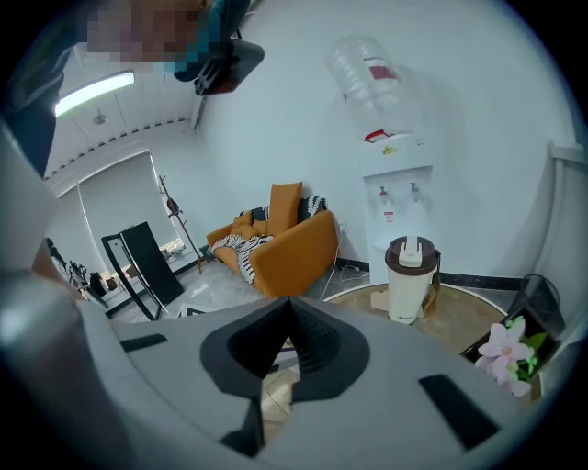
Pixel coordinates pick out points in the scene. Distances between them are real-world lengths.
The point at (348,158) and the point at (275,208): distance?
Answer: 73.7 cm
Distance of the point at (419,265) from the lens?
Answer: 15.7 cm
How far does the point at (284,229) lie from the point of view of this shot?
Answer: 110.6 cm
How far is the point at (322,200) from where the picture was taken?
Answer: 102.1 cm
Is the point at (348,158) set back farther from the camera than the point at (275,208)? (yes/no)
Answer: no
I'd like the distance from the camera to the point at (230,245).
Answer: 152.1 cm
